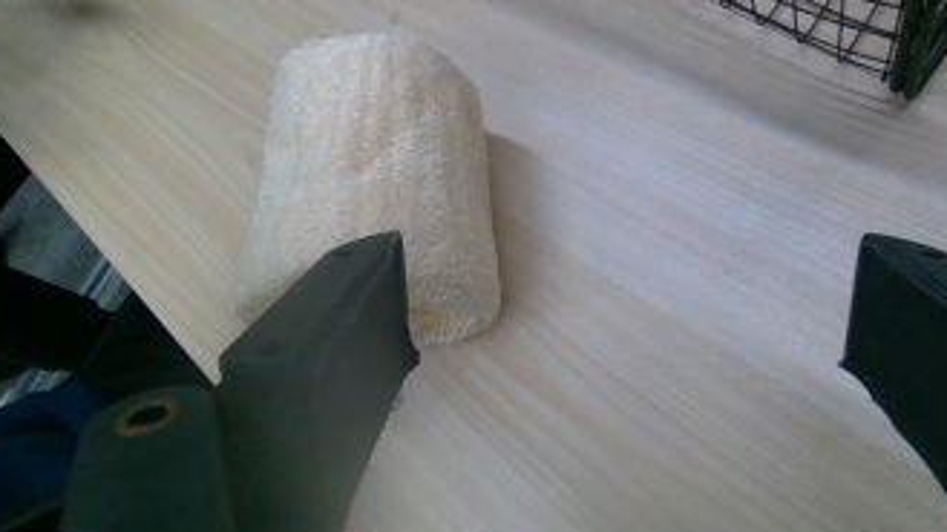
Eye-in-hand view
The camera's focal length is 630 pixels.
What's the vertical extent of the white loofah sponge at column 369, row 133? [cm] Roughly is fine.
7

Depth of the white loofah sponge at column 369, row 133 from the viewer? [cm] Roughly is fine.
16

